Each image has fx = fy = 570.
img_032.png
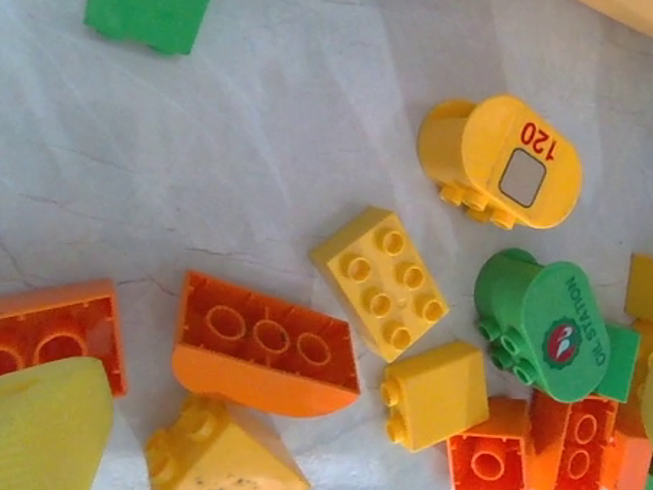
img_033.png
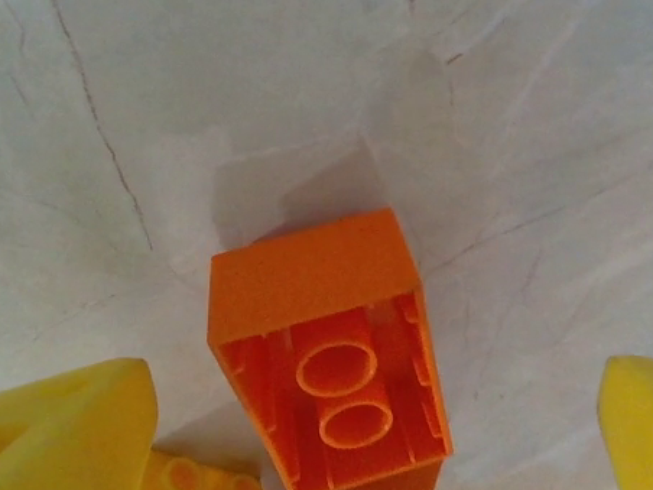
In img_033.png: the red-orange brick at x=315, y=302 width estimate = 3 cm
